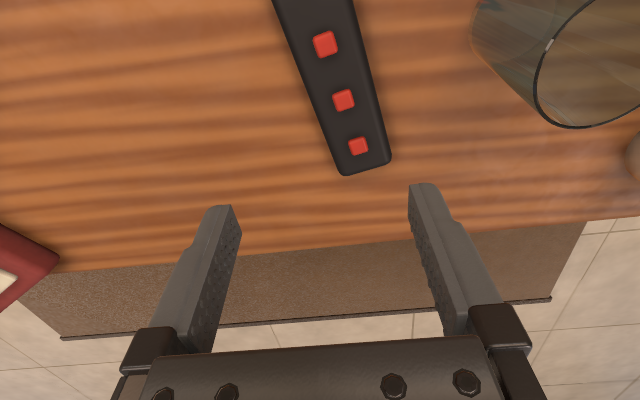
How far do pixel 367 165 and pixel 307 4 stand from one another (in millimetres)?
143

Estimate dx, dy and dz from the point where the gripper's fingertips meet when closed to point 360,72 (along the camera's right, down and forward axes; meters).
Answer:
(0.032, -0.104, 0.124)

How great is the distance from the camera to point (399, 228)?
38.4 centimetres

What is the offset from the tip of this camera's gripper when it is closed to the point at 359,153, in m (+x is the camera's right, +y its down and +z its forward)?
(0.036, -0.046, 0.164)

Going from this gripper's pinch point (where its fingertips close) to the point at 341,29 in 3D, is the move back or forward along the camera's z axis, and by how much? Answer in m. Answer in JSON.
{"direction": "forward", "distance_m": 0.105}

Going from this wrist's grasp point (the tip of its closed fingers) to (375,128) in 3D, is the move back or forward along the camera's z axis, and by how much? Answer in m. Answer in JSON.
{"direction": "forward", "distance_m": 0.154}

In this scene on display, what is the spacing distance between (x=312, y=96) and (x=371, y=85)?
4.9 centimetres

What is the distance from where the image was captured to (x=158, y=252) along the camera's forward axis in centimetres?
40.9

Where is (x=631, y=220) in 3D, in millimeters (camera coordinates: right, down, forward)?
(966, 64, 1002)

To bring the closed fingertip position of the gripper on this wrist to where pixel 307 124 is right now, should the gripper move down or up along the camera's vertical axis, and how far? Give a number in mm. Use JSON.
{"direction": "up", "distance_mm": 74}

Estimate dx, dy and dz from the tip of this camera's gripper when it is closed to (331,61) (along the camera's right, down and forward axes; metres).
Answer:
(0.009, -0.111, 0.119)

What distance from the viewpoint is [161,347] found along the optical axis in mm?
80

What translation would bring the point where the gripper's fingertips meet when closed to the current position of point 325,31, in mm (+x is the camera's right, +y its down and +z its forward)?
(4, -127, 106)

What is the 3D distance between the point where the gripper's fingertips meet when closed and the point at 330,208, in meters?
0.23

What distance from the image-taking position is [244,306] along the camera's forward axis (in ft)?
4.11

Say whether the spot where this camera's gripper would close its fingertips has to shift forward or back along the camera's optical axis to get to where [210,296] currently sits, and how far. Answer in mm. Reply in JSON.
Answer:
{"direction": "back", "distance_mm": 30}

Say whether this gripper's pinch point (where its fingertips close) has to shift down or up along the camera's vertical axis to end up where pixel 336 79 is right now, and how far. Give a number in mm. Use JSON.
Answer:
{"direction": "up", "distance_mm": 100}

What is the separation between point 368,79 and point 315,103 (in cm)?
4.7

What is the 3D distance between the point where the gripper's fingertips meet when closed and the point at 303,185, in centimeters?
21.5

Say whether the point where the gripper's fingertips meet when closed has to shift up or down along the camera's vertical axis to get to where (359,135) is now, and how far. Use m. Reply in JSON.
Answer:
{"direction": "up", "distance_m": 0.062}
